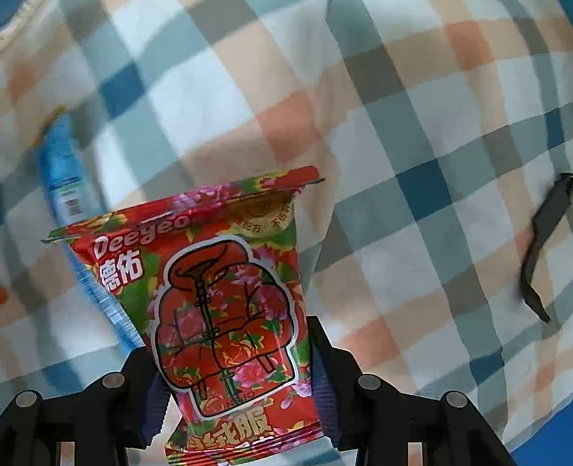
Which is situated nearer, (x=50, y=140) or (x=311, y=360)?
(x=311, y=360)

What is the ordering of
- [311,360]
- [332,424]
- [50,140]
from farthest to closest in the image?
[50,140]
[311,360]
[332,424]

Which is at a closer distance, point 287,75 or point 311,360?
point 311,360

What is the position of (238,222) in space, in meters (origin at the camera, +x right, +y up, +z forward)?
(-0.014, 0.003, 0.089)

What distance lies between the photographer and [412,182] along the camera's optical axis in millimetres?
153

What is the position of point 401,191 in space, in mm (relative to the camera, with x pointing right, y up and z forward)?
(62, 22, 154)

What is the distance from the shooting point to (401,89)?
0.473ft

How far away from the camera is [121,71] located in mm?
135

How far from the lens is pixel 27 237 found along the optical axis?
146mm

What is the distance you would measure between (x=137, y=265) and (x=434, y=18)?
19.5 centimetres

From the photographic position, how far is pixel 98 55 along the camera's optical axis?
13.4 centimetres

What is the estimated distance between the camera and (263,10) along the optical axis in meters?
0.125

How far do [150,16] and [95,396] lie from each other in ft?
0.600

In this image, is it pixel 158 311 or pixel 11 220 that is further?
pixel 11 220

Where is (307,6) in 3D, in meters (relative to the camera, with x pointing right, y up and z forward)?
(0.016, 0.114, 0.124)

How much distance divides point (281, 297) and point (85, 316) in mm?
134

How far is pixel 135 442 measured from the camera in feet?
0.184

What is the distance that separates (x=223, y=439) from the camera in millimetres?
91

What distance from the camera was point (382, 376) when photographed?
0.166 meters

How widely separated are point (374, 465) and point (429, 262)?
13.0 cm

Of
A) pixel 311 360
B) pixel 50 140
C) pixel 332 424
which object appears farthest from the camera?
pixel 50 140

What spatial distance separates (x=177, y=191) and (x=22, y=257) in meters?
0.127

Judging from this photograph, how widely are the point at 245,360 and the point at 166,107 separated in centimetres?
12.3
